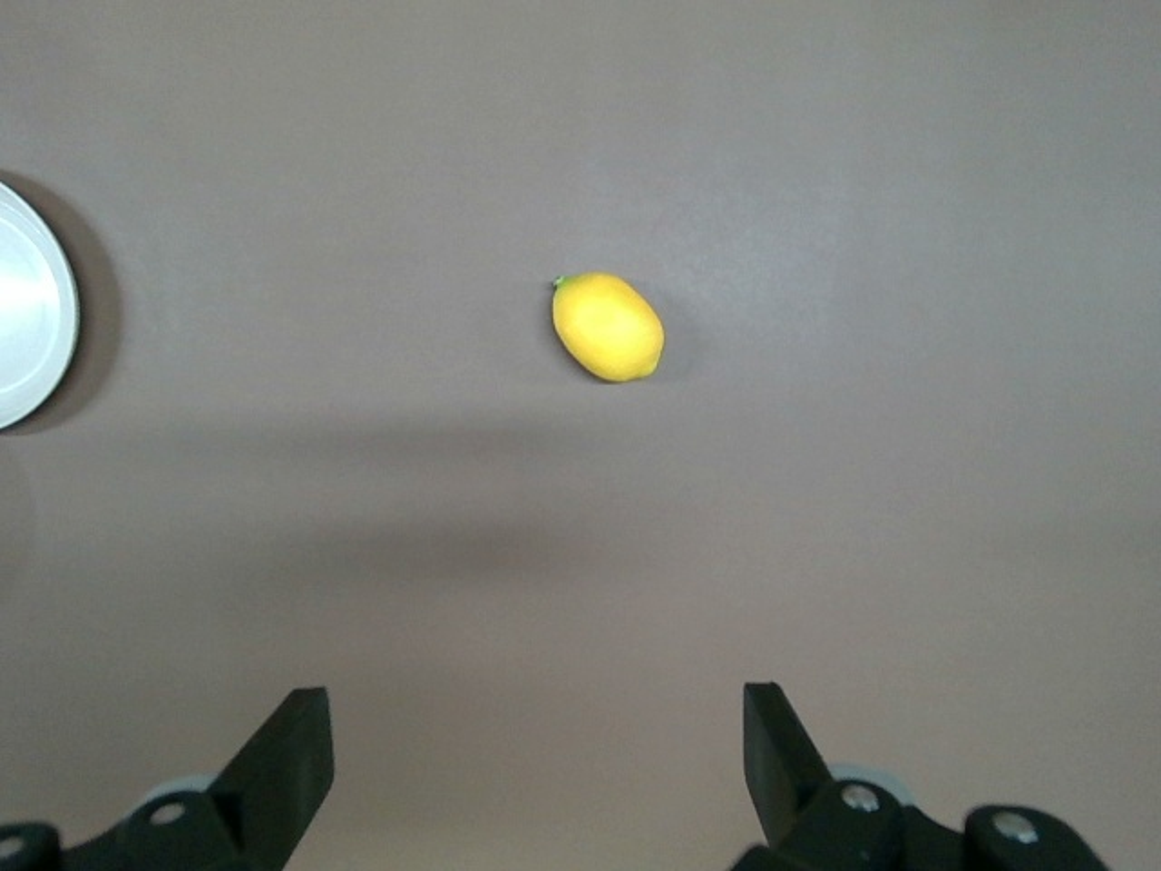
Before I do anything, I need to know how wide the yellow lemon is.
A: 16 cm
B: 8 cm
B
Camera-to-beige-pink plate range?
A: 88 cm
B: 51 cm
B
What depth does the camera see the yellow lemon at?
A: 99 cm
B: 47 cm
B
